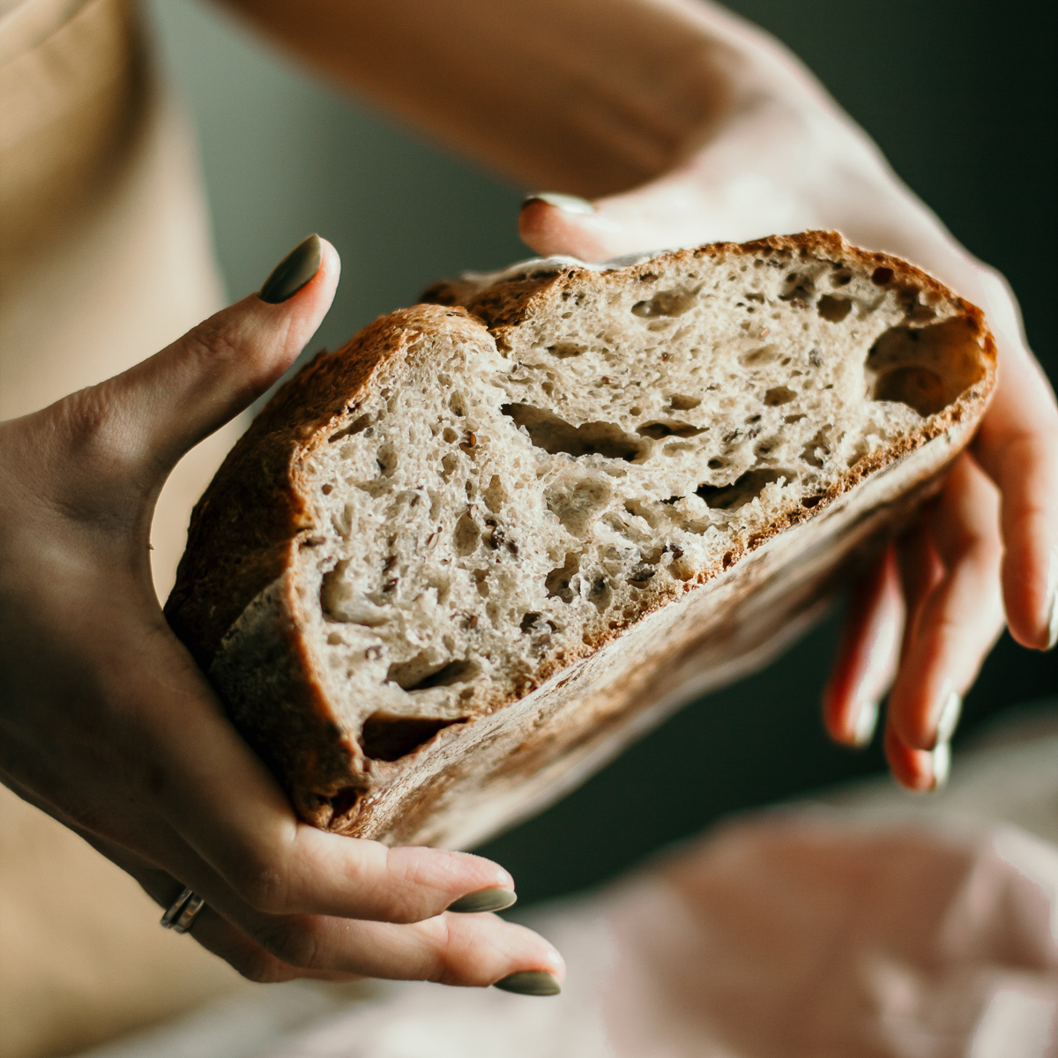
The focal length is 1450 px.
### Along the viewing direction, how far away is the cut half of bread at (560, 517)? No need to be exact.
Looks like 30 centimetres.

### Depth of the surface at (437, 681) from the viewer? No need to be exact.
Roughly 29 centimetres.

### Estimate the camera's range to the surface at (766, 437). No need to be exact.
Somewhere near 31 centimetres.

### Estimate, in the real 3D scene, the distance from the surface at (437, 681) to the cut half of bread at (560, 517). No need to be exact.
Close to 4 centimetres.

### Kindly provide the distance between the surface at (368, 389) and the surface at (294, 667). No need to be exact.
My estimate is 6 centimetres.

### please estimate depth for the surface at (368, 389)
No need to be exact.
Maybe 28 centimetres.

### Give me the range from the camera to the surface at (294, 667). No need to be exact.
About 27 centimetres.

